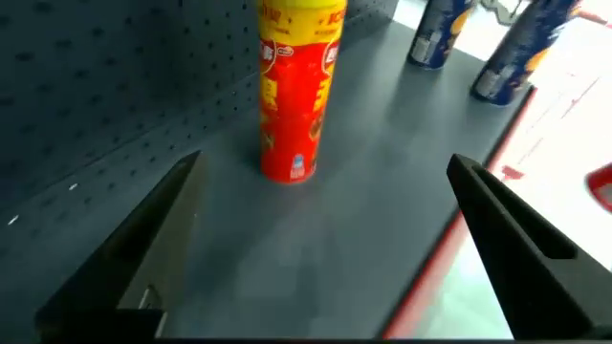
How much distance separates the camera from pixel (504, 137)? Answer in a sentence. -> The distance from the camera to pixel (504, 137) comes out to 0.440 m.
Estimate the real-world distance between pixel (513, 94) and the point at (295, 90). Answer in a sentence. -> The straight-line distance between pixel (513, 94) and the point at (295, 90) is 0.390 m.
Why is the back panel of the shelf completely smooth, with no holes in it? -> It isn't smooth; the dark panel is dotted with small holes.
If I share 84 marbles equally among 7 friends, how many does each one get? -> Each friend gets 12 marbles, since 84 divided by 7 is 12.
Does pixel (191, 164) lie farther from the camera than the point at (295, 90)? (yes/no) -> no
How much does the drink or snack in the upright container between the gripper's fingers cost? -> The photo can't show that.
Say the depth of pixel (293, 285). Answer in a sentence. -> In this image, the depth of pixel (293, 285) is roughly 0.289 m.
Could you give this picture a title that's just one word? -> Shelf
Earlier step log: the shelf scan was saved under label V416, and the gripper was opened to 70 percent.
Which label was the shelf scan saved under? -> Label V416
